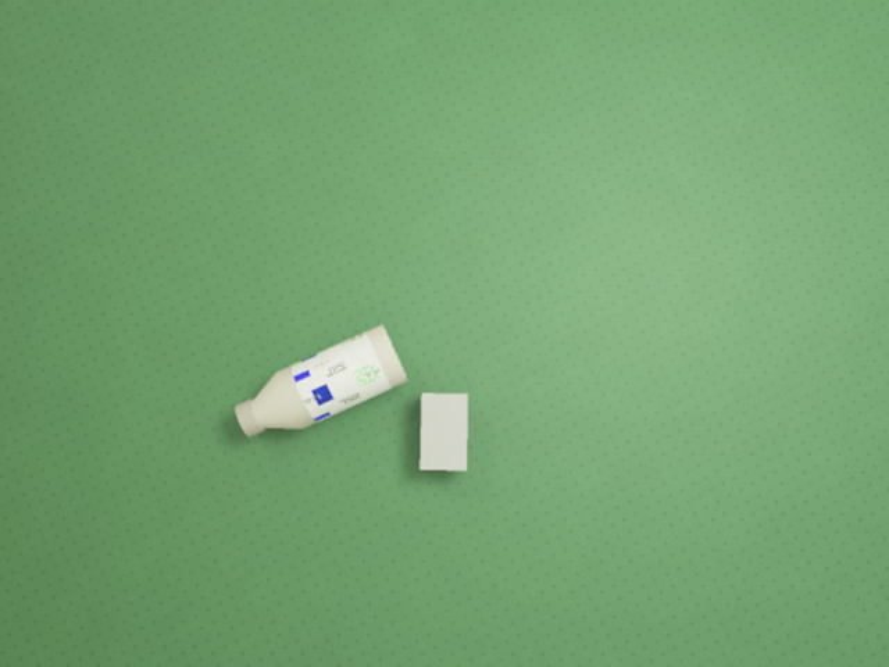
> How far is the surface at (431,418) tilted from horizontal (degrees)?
0°
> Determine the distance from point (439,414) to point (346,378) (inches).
3 inches
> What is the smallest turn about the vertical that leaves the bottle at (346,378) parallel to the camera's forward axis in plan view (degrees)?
66°
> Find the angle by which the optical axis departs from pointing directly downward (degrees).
6°
